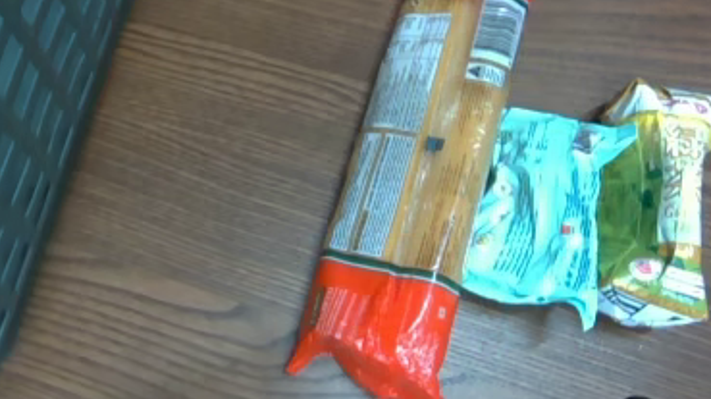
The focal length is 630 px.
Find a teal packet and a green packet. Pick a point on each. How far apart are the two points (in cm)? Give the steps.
Teal packet: at (528, 265), depth ≈ 33.6 cm
Green packet: at (654, 288), depth ≈ 31.3 cm
Difference in the image plane ≈ 5.5 cm
Depth difference = 33.6 - 31.3 = 2.3 cm
Straight-line distance = √(difference in the image plane² + depth difference²) = √(5.5² + 2.3²) = 6.0 cm
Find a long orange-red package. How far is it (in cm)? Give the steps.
Pixel: (384, 295)
Opposite edges: (354, 148), (486, 176)
Span in the image = √((486 - 354)² + (176 - 148)²) = 135 px
Actual span ≈ 7.6 cm
Distance from the camera = focal length × actual span / span in the image = 630 × 7.6 / 135 = 35.5 cm
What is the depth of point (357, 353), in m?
0.323
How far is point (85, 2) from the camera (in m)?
0.328
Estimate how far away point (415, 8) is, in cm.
38.9
